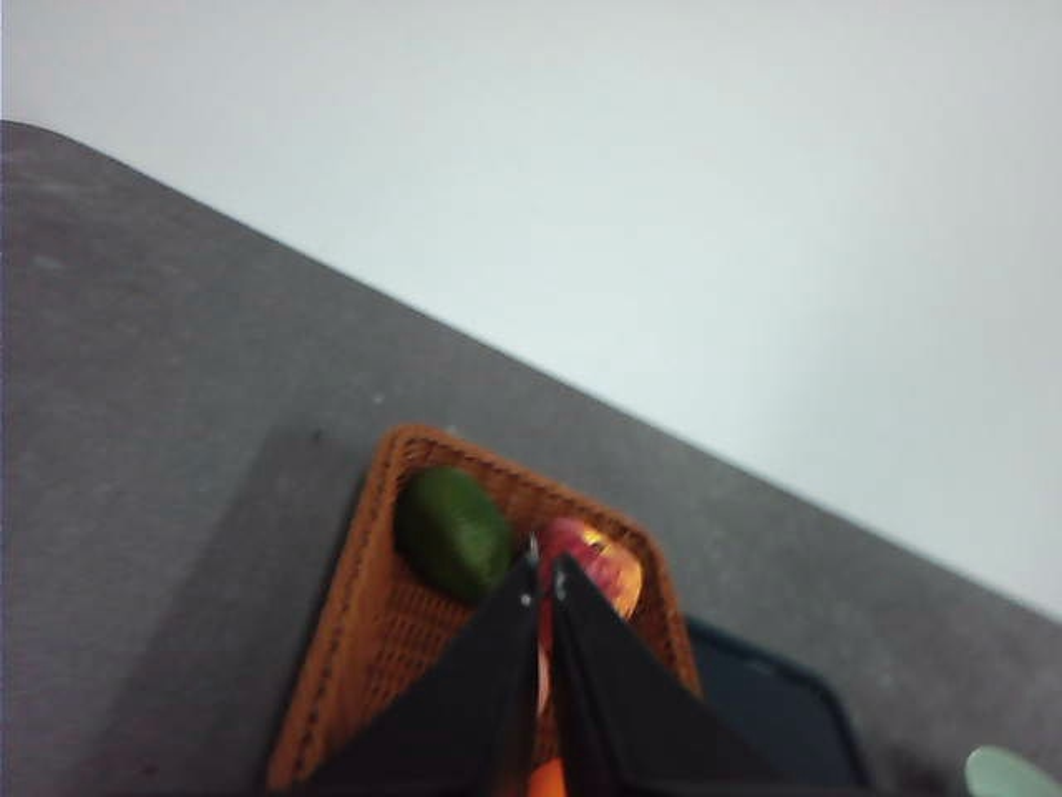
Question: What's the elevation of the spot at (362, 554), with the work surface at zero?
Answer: ~6.5 cm

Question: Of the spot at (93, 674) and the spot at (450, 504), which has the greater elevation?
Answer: the spot at (450, 504)

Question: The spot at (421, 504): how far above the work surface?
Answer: ~5.3 cm

